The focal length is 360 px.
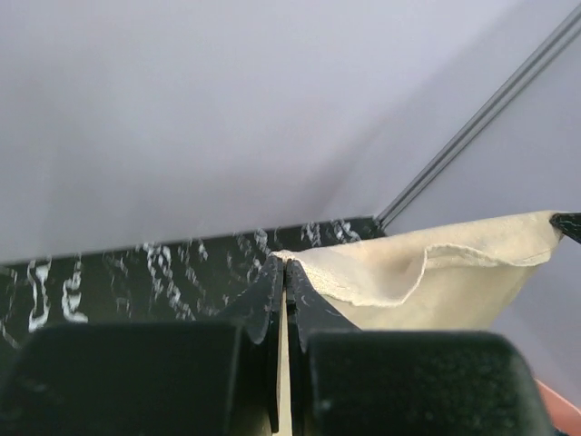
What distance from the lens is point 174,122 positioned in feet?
1.383

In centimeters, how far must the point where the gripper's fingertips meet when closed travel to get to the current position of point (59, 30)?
29.6

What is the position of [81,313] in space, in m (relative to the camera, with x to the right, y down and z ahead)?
(-0.290, 0.127, 0.483)

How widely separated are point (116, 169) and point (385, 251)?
35.5 cm

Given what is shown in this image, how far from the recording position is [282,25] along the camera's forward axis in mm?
383

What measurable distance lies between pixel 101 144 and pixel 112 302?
238mm

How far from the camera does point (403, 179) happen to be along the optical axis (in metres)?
0.880

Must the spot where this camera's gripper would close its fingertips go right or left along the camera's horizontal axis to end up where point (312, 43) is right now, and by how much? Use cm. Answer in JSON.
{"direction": "right", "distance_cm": 2.7}

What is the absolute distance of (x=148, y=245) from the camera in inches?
23.55

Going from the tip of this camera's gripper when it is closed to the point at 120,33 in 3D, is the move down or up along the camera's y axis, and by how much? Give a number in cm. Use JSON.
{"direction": "up", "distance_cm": 18.8}

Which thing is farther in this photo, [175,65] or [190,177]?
[190,177]

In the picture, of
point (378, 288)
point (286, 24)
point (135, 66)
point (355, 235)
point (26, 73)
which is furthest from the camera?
point (355, 235)

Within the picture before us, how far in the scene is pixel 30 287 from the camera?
1.558 feet

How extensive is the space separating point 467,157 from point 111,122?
0.743 m

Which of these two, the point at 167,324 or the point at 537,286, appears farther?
the point at 537,286

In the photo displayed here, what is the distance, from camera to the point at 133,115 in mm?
389

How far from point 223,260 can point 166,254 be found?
0.102 metres

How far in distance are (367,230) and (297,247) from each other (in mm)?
243

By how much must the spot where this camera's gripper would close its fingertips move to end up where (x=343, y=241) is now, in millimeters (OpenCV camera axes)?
(125, 28, 696)

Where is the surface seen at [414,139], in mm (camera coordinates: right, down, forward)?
(255, -170, 733)

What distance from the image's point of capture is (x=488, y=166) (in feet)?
2.564

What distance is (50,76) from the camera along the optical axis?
1.039 feet

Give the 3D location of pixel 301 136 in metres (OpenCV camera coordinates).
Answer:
(0.016, -0.133, 0.557)

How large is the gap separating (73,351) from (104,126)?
0.413 metres

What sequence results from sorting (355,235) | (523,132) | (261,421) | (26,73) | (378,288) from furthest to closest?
(355,235) → (523,132) → (26,73) → (378,288) → (261,421)

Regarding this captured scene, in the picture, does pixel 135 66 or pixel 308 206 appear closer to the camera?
pixel 135 66

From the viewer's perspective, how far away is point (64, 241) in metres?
0.500
